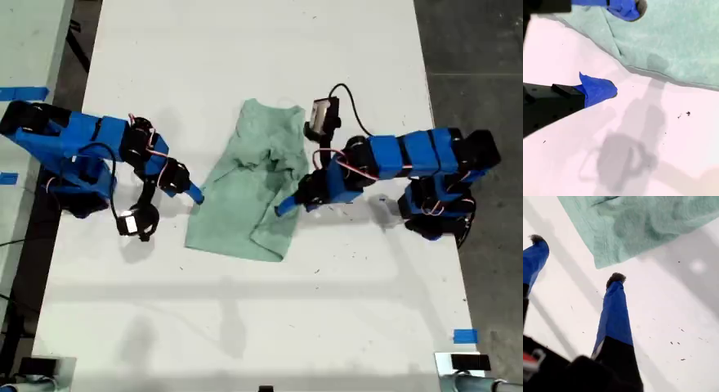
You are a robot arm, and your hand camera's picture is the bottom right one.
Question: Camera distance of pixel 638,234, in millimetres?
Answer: 215 millimetres

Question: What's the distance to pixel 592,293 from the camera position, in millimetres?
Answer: 293 millimetres

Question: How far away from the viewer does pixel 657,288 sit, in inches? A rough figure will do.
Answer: 9 inches

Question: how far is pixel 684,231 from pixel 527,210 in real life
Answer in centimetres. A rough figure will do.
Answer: 24 centimetres

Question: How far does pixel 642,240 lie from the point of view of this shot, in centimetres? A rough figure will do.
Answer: 22 centimetres

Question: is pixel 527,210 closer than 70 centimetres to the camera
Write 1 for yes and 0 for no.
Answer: 1

